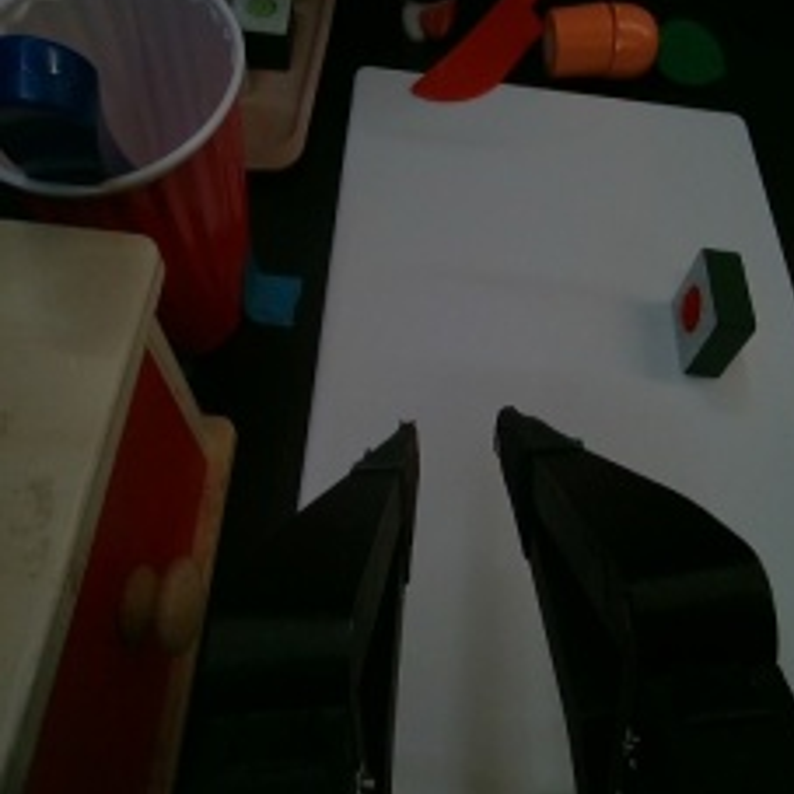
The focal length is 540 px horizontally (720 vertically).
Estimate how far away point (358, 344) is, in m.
0.25
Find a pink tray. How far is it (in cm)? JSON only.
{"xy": [278, 106], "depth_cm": 31.4}
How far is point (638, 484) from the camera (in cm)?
9.6
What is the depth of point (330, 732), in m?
0.07
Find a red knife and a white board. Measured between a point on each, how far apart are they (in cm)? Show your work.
Red knife: at (505, 33), depth ~ 35.7 cm
White board: at (529, 253), depth ~ 28.5 cm
Gap across the image ~ 12.0 cm
Depth gap = 35.7 - 28.5 = 7.2 cm
Straight-line distance = sqrt(gap across the image**2 + depth gap**2) = sqrt(12.0**2 + 7.2**2) = 14.0 cm
